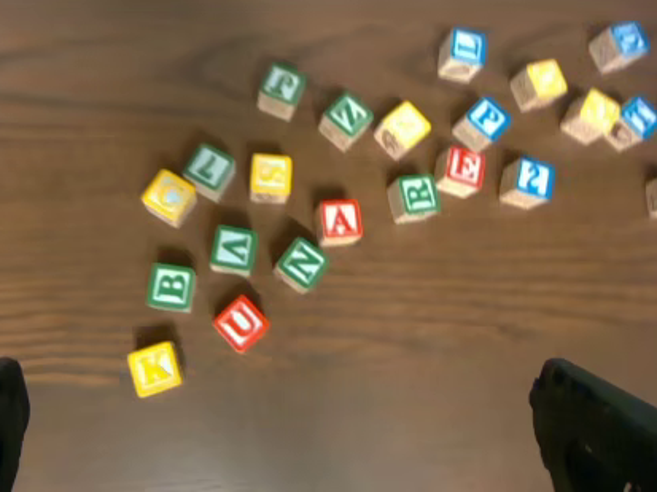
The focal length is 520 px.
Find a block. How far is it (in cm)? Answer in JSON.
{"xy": [153, 362], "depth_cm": 35.5}
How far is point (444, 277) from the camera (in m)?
0.42
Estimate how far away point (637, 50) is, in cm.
46.1
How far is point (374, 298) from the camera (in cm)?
41.2
